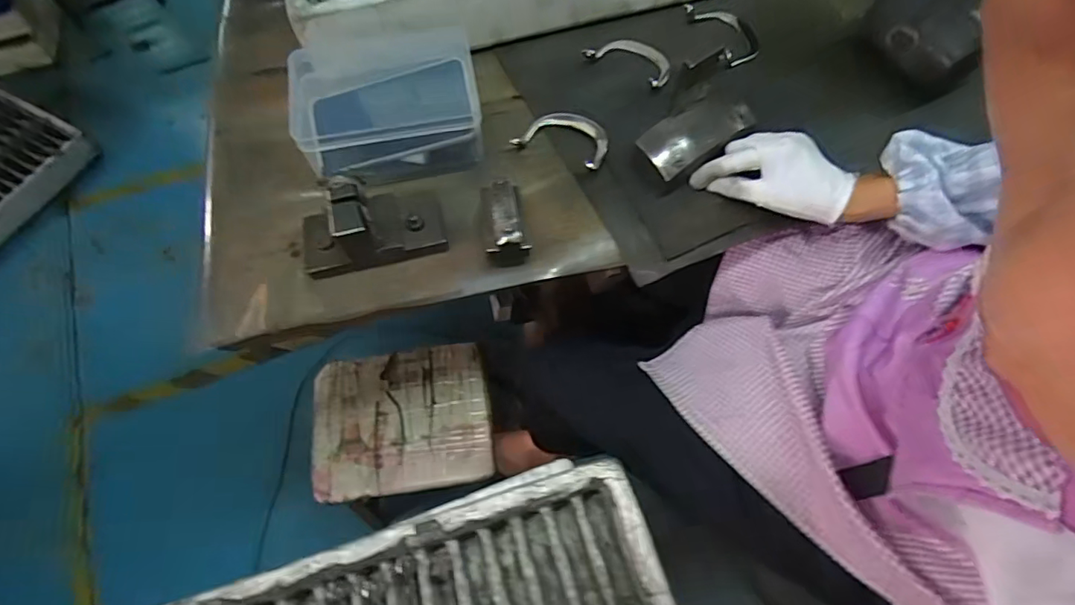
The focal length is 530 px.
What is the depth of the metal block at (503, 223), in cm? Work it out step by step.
Endpoints: (493, 181), (512, 266)
Real span ≈ 8.1 cm
Span in the image = √((512 − 493)² + (266 − 181)²) = 87 px
Depth = focal length × real span ÷ span in the image = 530 × 8.1 ÷ 87 = 49.3 cm
